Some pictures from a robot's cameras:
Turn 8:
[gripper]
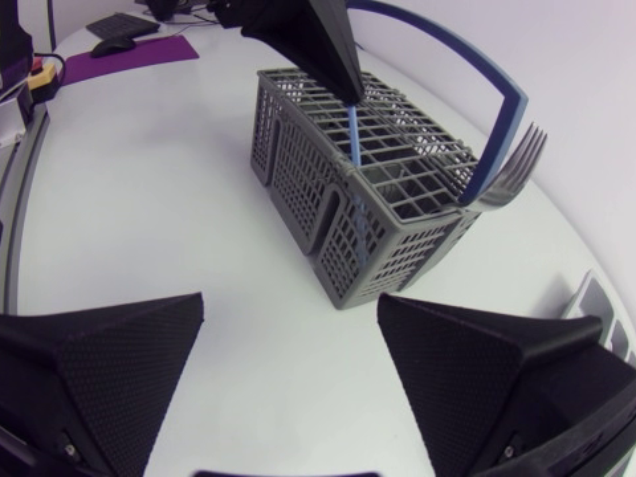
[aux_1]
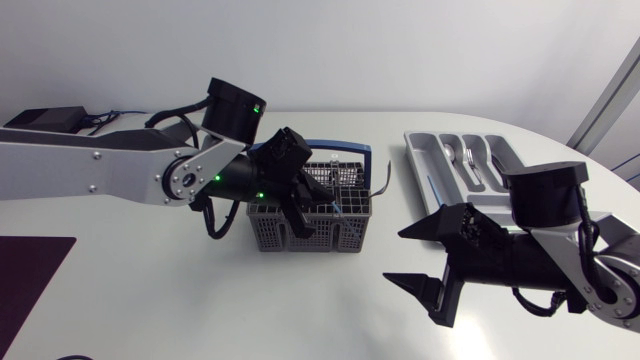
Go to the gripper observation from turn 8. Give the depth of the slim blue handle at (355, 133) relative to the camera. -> around 7.4 in
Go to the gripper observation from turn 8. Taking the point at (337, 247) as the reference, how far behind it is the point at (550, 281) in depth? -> around 4.8 in
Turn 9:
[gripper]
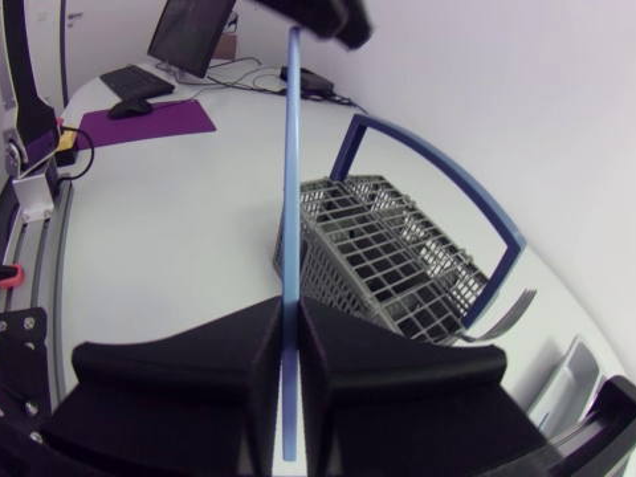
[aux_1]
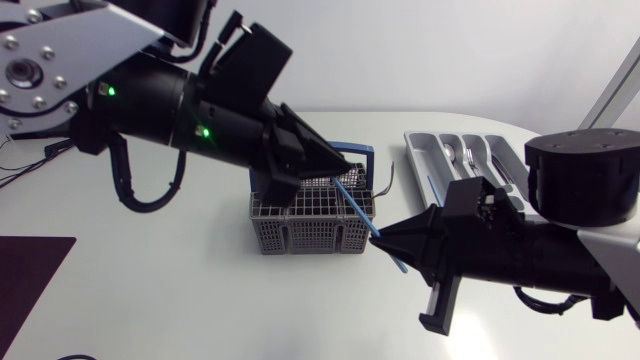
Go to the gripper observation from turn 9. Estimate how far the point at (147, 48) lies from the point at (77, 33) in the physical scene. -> around 26.9 in
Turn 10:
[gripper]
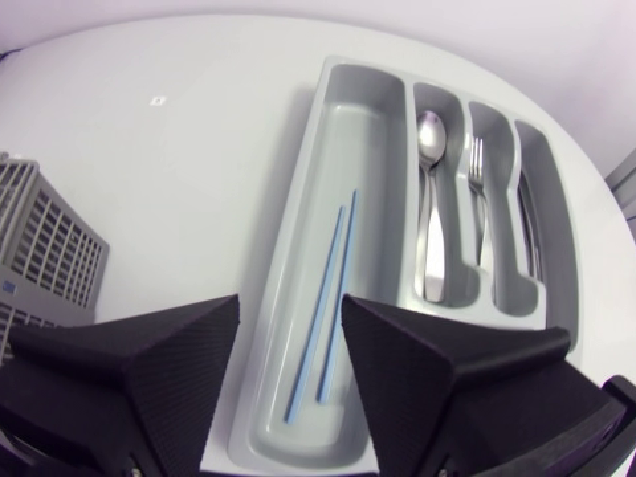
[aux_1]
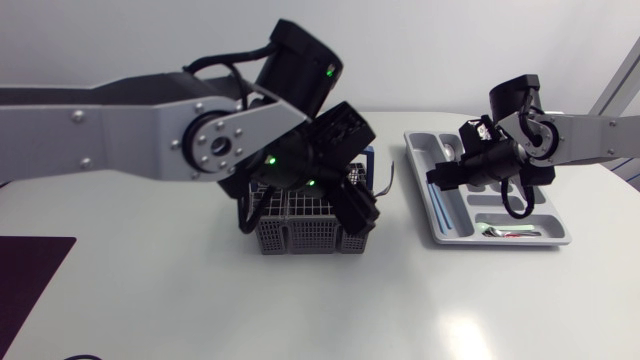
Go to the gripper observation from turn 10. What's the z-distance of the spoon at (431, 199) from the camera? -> around 10.6 in
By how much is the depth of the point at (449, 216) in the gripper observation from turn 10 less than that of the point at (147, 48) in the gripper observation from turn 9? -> 60.3 in
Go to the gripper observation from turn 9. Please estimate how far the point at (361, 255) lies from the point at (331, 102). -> around 35.4 in
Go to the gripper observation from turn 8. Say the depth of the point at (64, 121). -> around 13.0 in
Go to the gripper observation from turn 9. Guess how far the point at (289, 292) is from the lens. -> around 3.9 in
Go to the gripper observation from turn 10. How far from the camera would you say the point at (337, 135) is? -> around 11.6 in
